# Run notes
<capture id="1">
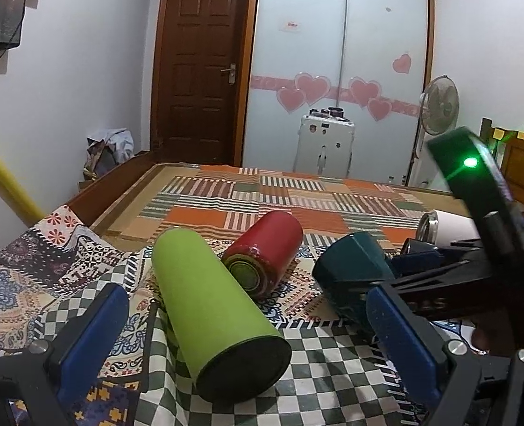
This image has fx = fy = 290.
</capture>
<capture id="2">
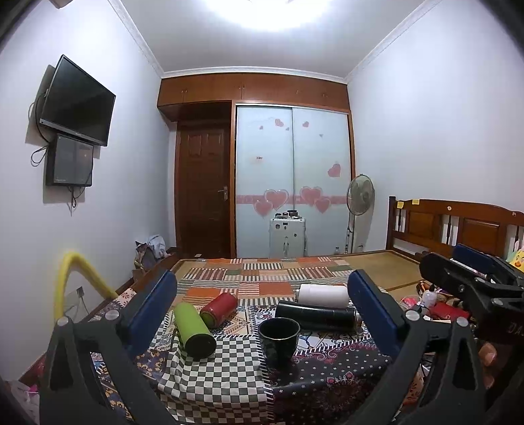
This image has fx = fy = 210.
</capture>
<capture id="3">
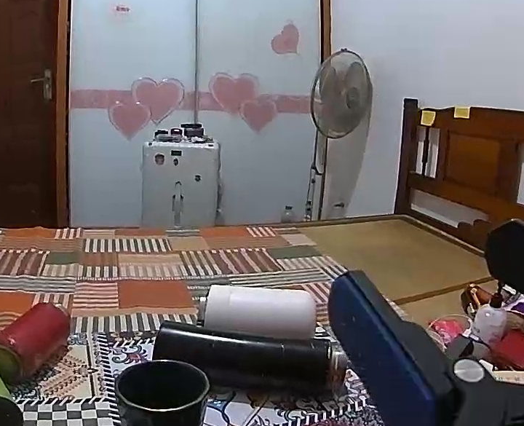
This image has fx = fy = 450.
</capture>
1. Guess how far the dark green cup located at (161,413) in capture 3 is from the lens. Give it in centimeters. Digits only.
29.6
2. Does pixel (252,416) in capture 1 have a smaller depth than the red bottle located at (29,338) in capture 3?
Yes
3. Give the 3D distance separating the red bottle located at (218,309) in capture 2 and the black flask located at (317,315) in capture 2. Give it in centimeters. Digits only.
22.9
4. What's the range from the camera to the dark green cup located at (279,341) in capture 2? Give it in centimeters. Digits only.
28.3
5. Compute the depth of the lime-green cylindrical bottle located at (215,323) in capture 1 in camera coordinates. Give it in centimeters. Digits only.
15.7
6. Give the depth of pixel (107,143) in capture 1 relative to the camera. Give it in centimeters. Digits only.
160.8
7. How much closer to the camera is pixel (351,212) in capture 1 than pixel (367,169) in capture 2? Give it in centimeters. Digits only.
118.3
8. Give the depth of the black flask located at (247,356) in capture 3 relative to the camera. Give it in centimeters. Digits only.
45.1
